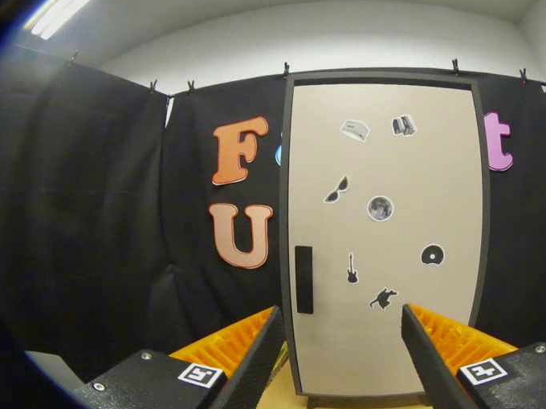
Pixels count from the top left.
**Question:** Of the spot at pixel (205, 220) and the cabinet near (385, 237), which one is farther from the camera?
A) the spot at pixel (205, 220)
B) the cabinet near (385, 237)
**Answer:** A)

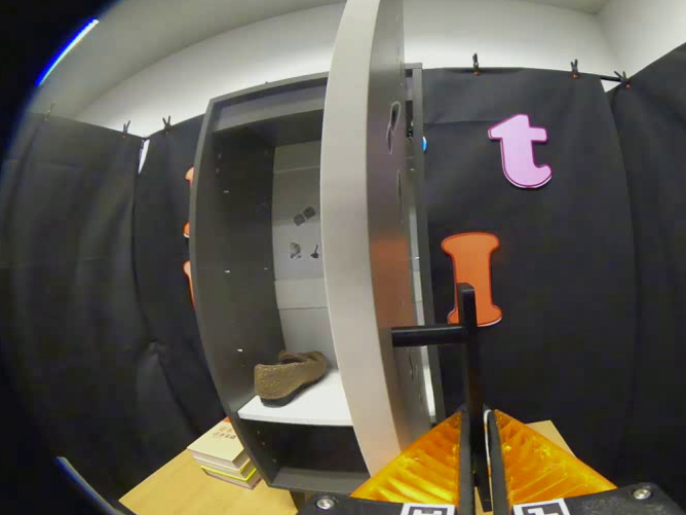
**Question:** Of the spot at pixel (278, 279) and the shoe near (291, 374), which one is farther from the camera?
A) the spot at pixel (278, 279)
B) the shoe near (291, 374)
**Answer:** A)

